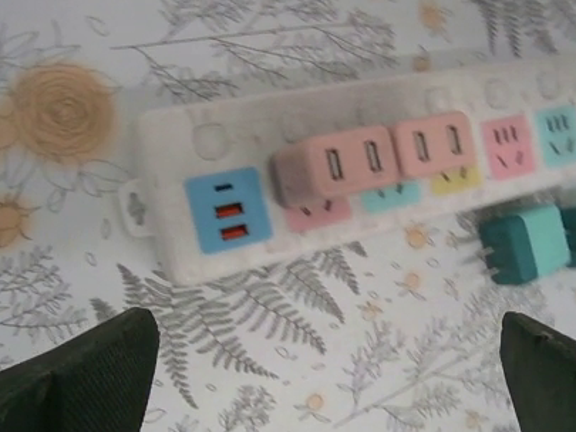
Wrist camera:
How far does the TCP still need to travel forward to reach the level of the power strip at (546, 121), in millimetres? Roughly is fine. -> around 192 millimetres
Does the power strip appear on the left or right relative to the tool tip? -> right
Which way is the pink plug at (433, 144) from the fingertips, left or right, and how far, in millimetres? Roughly is fine. -> right 45 millimetres
Does reaching the blue USB block at (524, 242) mean moving the hand left or right? -> right
Given the gripper's current pointing direction, how far ahead of the fingertips is the blue USB block at (524, 242), in millimetres? Roughly is fine. -> around 134 millimetres
How far must you still advance to be level with the pink plug at (433, 144), in millimetres? Roughly is fine. -> around 109 millimetres
